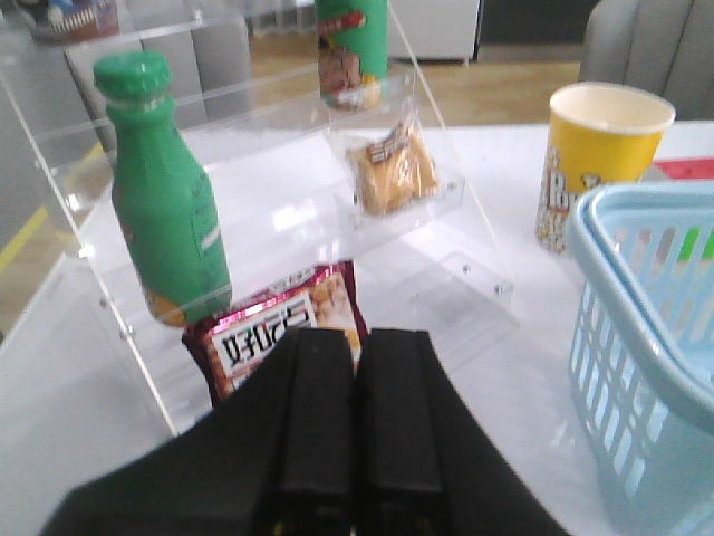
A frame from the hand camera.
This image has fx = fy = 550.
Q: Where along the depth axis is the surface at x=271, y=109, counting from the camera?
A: Looks like 18.4 inches.
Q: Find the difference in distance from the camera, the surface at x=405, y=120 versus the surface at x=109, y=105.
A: Just about 7.5 inches.
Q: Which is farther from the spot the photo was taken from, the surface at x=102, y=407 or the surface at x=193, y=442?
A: The surface at x=102, y=407, it's more distant.
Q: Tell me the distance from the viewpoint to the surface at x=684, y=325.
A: I'd say 19.4 inches.
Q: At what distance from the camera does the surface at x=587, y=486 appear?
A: I'd estimate 16.7 inches.
